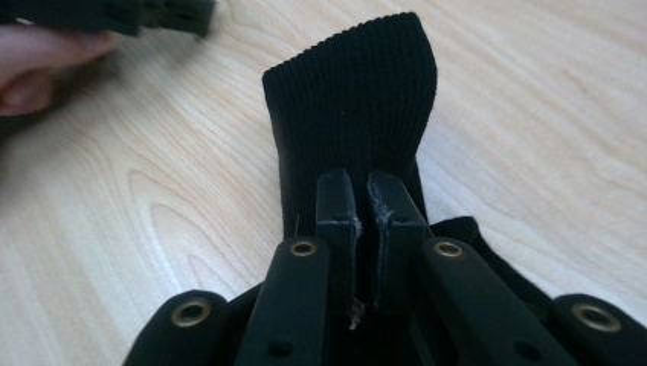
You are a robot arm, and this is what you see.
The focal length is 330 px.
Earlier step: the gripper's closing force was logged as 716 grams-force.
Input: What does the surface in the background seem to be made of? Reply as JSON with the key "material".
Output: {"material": "wood or wood-effect laminate"}
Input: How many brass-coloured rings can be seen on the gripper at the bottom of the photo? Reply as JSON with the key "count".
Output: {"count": 4}
Input: Is it the spot at pixel (457,266) or the spot at pixel (518,96) that's farther from the camera?
Output: The spot at pixel (518,96).
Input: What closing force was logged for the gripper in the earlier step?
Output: The logged closing force was 716 grams-force.
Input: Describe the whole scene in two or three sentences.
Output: A dark gripper reaches in from the bottom of the photo, with its two jaws over a black sock that has a ribbed cuff. The sock lies on a pale surface with a wood-grain pattern. At the upper left, part of a person's hand is visible beside a blurry dark object.
Input: Check whether the sock at (351,98) lies at a greater depth than the spot at pixel (498,202).
Output: No.
